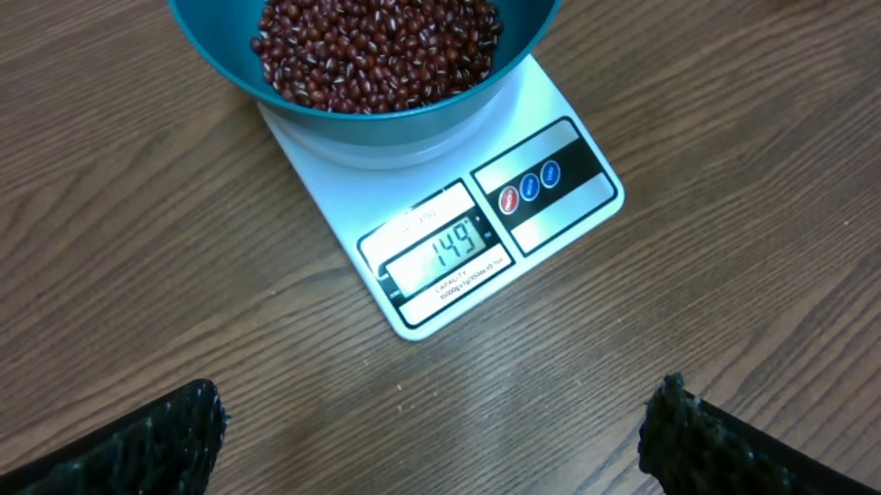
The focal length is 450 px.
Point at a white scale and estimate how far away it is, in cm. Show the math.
Location: (454, 206)
Edges: (333, 228), (558, 90)
Size in the image = √((558 - 333)² + (228 - 90)²) = 264 px
Physical size ≈ 15.0 cm
Distance from the camera = focal length × physical size / size in the image = 450 × 15.0 / 264 = 25.6 cm
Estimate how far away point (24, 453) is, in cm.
22.8
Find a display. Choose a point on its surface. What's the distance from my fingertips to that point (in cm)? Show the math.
Where the fingertips would meet: pixel (438, 407), depth ≈ 9.5 cm
Display: pixel (454, 245), depth ≈ 24.2 cm
Ahead = object depth - fingertip depth = 24.2 - 9.5 = 14.7 cm
Right of the fingertips ≈ 0.7 cm
Down from the fingertips ≈ -3.6 cm
Distance = √(ahead² + right² + down²) = √(14.7² + 0.7² + (-3.6)²) = 15.2 cm
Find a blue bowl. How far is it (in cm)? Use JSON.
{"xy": [218, 21], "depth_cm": 20.1}
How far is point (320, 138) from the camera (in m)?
0.21
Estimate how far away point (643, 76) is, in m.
0.29
